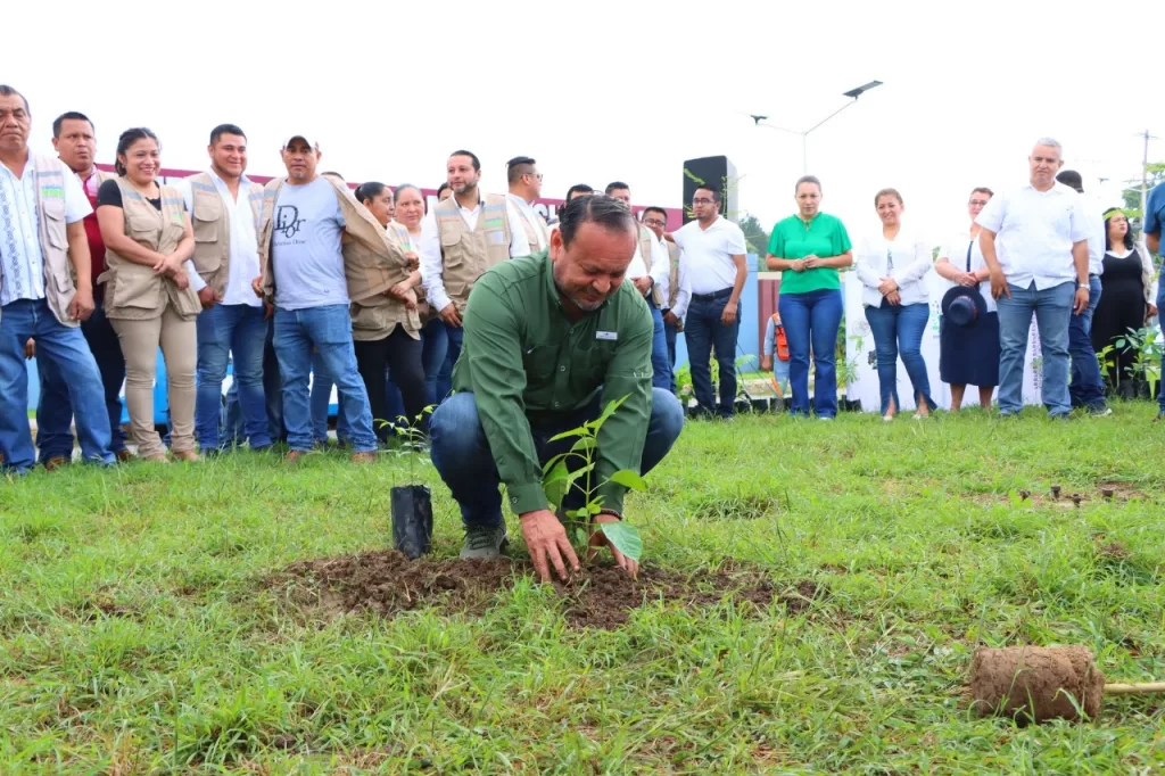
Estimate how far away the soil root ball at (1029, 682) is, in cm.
227.3
